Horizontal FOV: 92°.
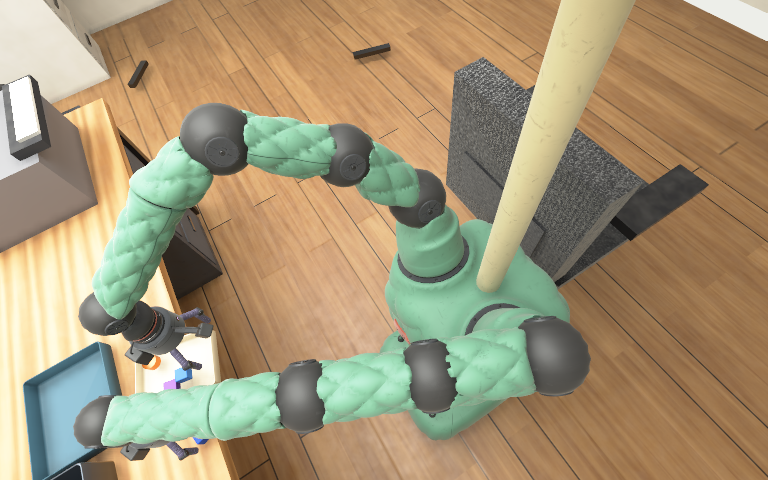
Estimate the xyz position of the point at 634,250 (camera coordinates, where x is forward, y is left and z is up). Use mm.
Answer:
(1768, -1194, -50)

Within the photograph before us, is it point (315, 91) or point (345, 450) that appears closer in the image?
point (345, 450)

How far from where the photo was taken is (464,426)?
1.352m

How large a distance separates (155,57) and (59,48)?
57.5 centimetres

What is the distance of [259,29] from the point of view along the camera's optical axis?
2.932m

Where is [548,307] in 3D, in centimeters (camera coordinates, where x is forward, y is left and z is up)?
(77.8, -34.5, -14.1)

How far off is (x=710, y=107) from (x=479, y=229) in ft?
7.168

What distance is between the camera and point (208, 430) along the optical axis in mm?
517

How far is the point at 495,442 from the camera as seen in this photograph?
145.6 cm

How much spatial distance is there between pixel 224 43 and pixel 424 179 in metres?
2.929

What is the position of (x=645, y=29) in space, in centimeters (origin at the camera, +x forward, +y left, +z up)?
(248.5, -175.2, 141.0)

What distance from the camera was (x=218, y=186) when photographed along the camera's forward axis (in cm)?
221.4

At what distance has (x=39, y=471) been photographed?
2.822 feet

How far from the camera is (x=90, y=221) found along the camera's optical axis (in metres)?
1.231

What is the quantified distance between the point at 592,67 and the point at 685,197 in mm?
1078

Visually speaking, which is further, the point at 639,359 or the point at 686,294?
the point at 686,294

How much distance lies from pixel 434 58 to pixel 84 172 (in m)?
2.139

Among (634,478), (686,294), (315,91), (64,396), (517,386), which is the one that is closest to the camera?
(517,386)

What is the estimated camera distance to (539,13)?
2.677 m

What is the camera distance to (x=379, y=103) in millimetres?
2408

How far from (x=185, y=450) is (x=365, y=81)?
2.340 metres

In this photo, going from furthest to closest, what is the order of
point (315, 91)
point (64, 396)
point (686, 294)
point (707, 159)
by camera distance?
point (315, 91) > point (707, 159) > point (686, 294) > point (64, 396)

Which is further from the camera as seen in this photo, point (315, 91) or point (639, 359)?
point (315, 91)
